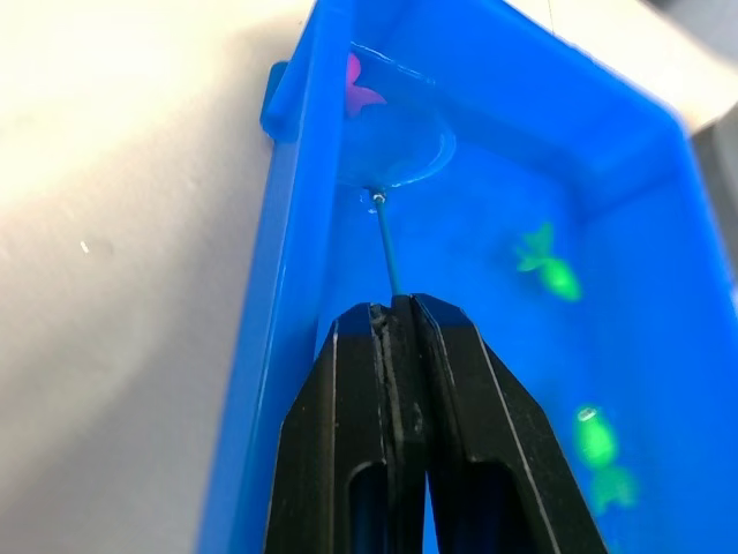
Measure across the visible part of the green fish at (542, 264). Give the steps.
Real size ≈ 3.4 cm
Edges: (528, 234), (557, 295)
Size in the image = √((557 − 528)² + (295 − 234)²) = 68 px
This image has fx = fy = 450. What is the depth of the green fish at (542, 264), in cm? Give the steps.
Depth = focal length × real size ÷ size in the image = 450 × 3.4 ÷ 68 = 22.5 cm
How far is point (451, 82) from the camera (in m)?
0.213
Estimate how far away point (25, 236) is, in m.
0.137
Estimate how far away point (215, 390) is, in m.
0.148
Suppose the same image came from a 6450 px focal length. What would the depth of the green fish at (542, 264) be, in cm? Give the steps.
Depth = focal length × real size ÷ size in the image = 6450 × 3.4 ÷ 68 = 322.5 cm
